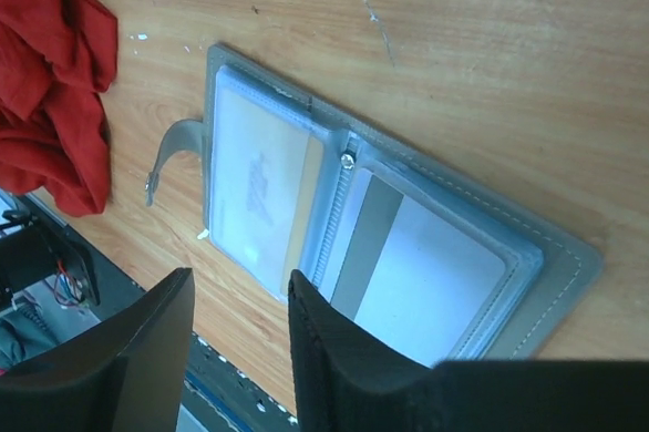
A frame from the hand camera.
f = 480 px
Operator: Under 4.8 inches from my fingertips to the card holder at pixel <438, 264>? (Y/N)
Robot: Y
